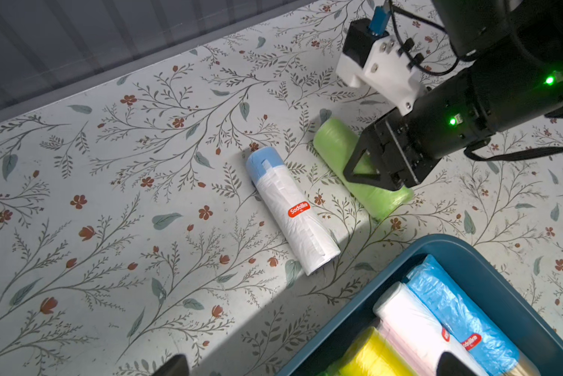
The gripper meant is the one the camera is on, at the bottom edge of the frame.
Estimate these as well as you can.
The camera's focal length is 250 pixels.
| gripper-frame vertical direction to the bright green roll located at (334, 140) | up |
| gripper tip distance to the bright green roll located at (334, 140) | 0.260 m |
